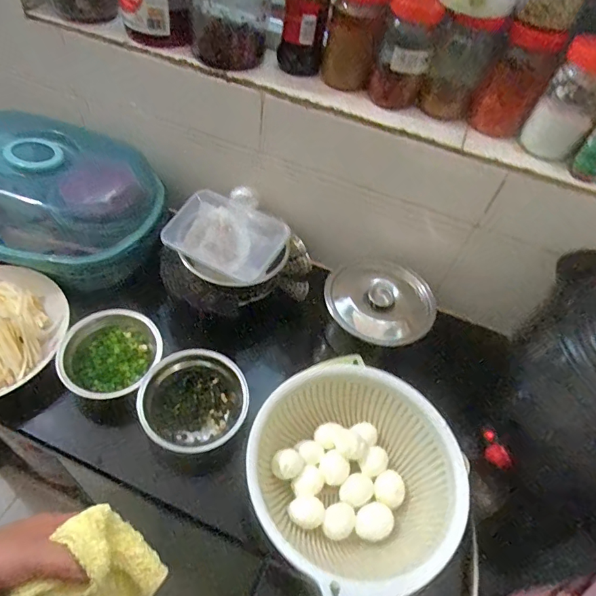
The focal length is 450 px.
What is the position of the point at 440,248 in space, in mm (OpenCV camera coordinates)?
(211, -74, 685)

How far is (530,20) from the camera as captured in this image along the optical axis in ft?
1.672

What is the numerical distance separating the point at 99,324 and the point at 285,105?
0.402 meters

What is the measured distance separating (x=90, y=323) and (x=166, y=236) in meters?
0.163

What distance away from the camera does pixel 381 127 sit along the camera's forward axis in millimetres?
587

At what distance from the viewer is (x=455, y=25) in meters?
0.525

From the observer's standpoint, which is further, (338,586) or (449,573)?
(449,573)

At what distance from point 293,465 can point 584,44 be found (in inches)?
22.50

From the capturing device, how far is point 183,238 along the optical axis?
2.172 ft

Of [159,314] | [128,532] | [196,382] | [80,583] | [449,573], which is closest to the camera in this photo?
[80,583]

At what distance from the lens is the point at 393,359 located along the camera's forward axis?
0.811 m

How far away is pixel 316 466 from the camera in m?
0.554

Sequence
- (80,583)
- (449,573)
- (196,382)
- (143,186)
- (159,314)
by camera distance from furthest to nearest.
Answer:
1. (143,186)
2. (159,314)
3. (196,382)
4. (449,573)
5. (80,583)

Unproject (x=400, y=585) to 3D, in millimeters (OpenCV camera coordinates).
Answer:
(96, 270, 437)

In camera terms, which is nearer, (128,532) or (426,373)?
(128,532)

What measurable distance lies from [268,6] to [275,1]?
15 millimetres

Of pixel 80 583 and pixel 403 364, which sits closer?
pixel 80 583

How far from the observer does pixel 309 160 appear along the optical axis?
0.683 metres

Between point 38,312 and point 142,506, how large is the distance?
1.007 ft

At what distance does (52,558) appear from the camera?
1.144ft

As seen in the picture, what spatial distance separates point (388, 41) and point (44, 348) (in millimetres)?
600

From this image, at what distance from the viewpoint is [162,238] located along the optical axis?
0.633 metres

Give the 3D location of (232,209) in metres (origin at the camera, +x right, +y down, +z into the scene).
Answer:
(-0.100, -0.135, 0.677)
